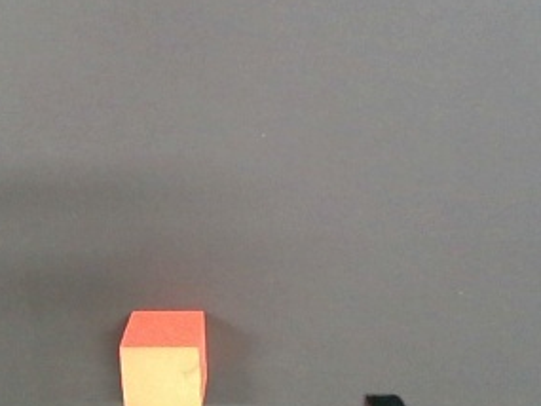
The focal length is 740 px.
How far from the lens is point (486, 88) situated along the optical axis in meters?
0.562

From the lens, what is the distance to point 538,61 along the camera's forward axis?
21.92 inches

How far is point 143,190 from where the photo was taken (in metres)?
0.578

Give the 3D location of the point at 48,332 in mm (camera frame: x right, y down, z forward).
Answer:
(-189, 111, 614)

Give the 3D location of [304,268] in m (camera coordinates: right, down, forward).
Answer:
(0.026, 0.052, 0.602)

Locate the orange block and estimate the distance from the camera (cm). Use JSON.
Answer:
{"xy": [164, 367], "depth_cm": 56.2}

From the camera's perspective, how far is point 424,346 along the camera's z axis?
2.049ft

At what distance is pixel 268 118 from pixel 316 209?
0.269ft

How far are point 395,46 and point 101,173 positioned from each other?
245 mm

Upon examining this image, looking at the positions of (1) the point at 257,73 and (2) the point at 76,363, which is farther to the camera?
(2) the point at 76,363

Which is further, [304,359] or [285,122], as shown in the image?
[304,359]

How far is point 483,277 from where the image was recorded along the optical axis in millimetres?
607

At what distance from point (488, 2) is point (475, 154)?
0.113 metres

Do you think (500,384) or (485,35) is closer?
(485,35)

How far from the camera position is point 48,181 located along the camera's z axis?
22.58 inches

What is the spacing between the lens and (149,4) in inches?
21.04

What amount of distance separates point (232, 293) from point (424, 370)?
0.562 ft

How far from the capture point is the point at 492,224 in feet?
1.950
